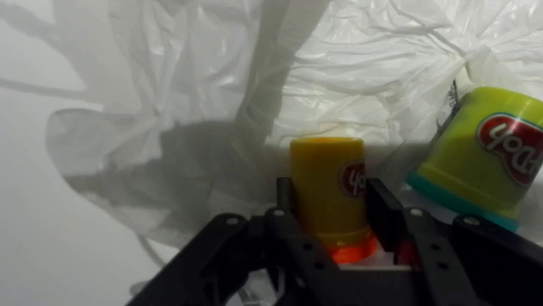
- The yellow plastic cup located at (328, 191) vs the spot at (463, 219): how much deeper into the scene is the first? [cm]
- Approx. 2.6 centimeters
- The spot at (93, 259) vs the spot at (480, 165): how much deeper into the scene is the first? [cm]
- Approx. 11.0 centimeters
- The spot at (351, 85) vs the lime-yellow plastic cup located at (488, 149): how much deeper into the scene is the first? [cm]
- Approx. 2.4 centimeters
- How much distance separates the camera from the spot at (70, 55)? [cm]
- Approx. 20.8 centimeters
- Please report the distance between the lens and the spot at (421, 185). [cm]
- Approx. 15.3 centimeters
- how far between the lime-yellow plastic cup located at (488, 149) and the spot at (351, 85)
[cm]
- Approx. 6.8 centimeters
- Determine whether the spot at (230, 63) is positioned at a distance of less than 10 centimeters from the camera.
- No
